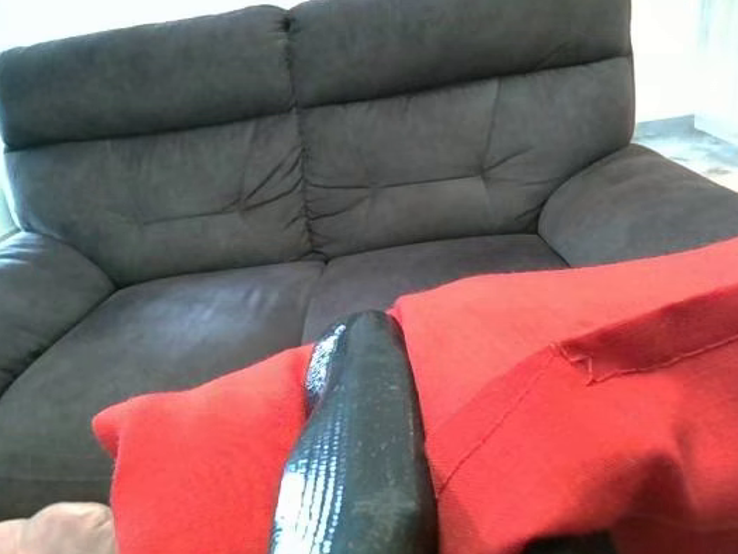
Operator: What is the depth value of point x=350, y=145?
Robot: 113.5 centimeters
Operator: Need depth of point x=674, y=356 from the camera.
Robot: 6.2 centimeters
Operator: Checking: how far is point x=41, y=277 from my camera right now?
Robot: 106.3 centimeters
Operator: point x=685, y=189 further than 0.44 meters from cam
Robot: Yes
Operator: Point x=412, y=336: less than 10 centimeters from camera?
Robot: Yes
